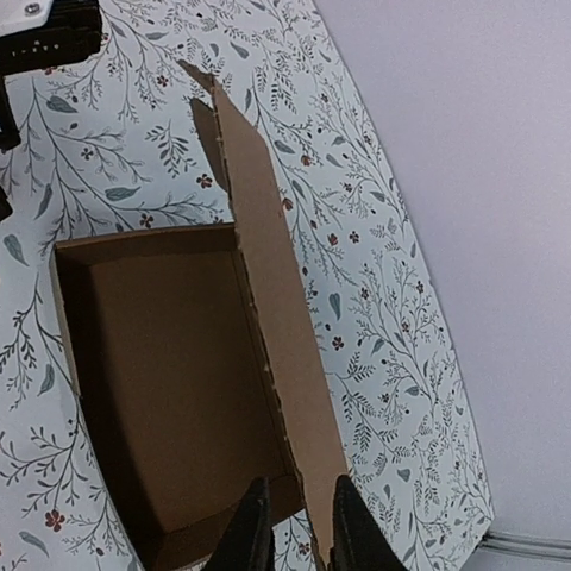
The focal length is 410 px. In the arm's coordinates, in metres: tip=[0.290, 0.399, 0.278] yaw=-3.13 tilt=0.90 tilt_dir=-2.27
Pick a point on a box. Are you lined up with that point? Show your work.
Box: pixel (196, 369)
Spot straight below the gripper: (92, 404)
Error right in the image ~ 0.096 m
Error up in the image ~ 0.032 m
Image right, in the arm's axes = (cos(yaw), sin(yaw)) = (cos(-3.13), sin(-3.13)) = (-1.000, -0.012)
Image up, in the arm's axes = (-sin(yaw), cos(yaw)) = (0.012, -1.000)
Move = error right * image right + error up * image up = 0.096 * (-1.000, -0.012) + 0.032 * (0.012, -1.000) = (-0.096, -0.033) m
Goal = tip + move = (0.290, 0.399) + (-0.096, -0.033) = (0.194, 0.366) m
Distance to move = sqrt((-0.096)**2 + (-0.033)**2) = 0.102 m
Lined up (within 0.02 m)? 0.102 >= 0.02, so no
